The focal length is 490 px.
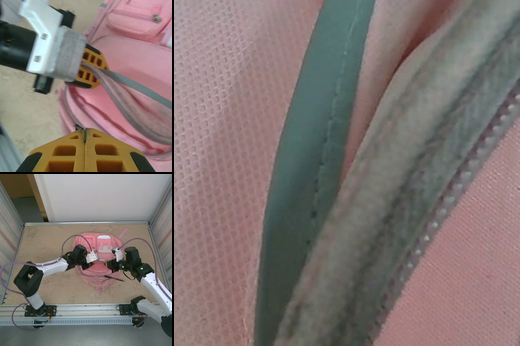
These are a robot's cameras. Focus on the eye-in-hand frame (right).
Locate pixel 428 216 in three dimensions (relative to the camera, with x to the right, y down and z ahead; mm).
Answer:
(10, 6, 64)

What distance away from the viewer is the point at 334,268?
0.06 m

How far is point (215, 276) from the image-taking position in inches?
4.43

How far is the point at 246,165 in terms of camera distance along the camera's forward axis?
0.12 m

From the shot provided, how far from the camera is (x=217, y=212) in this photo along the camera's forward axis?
117 millimetres

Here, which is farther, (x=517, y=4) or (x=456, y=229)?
(x=456, y=229)

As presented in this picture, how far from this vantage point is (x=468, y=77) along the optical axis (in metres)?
0.07

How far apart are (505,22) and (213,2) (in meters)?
0.10

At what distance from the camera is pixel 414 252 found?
0.06m

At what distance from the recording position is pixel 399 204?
6.3 cm

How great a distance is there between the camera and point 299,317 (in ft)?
0.20

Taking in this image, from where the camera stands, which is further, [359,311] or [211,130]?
[211,130]

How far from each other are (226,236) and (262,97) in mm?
38

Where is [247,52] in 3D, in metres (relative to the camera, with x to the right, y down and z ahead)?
(-0.027, -0.033, 0.132)

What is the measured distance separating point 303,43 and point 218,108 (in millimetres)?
29

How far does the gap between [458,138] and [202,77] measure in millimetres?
86

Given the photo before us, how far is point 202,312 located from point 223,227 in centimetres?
2.1

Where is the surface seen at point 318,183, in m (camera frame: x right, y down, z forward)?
(-0.005, 0.002, 0.085)

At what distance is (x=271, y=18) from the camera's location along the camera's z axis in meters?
0.14

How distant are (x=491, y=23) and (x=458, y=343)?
0.08 m
